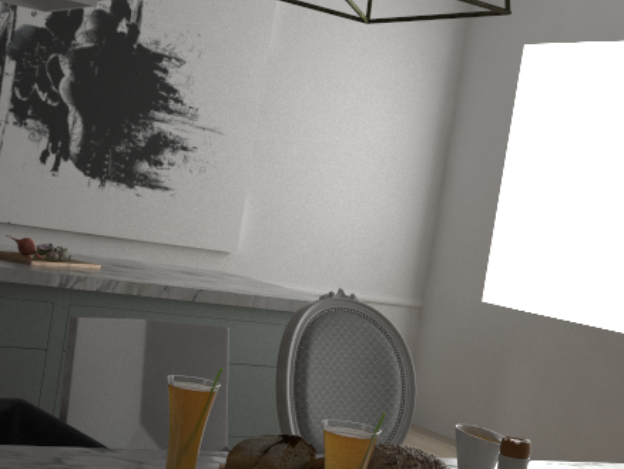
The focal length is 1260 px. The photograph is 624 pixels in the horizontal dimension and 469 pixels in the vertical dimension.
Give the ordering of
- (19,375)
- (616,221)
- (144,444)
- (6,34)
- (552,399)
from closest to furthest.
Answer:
(144,444)
(19,375)
(6,34)
(552,399)
(616,221)

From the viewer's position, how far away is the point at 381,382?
275 centimetres

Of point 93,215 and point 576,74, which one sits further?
point 576,74

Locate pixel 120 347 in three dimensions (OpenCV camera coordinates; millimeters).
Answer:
(-354, 208, 2331)

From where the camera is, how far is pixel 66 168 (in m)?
5.36

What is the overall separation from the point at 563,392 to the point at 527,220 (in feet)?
3.30

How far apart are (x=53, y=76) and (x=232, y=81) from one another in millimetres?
853

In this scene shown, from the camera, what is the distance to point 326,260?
6.17 m

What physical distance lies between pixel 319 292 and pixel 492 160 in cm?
107

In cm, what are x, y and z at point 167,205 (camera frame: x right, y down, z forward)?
(-64, -13, 563)

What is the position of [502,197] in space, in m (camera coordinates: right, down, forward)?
(0.92, -0.18, 6.14)

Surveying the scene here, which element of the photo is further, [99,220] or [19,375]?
[99,220]

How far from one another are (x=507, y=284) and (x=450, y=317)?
0.33 metres

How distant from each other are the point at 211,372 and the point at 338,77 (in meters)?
3.80

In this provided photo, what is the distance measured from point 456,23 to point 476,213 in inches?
39.0

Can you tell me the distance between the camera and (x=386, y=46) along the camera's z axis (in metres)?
6.23

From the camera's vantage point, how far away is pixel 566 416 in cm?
558

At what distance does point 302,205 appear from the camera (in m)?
6.06

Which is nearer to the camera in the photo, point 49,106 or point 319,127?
point 49,106

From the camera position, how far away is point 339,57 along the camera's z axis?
6.09 m

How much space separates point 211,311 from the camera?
372cm

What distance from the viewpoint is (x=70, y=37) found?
5312mm

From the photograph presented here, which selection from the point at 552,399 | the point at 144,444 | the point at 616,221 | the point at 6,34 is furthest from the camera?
the point at 616,221
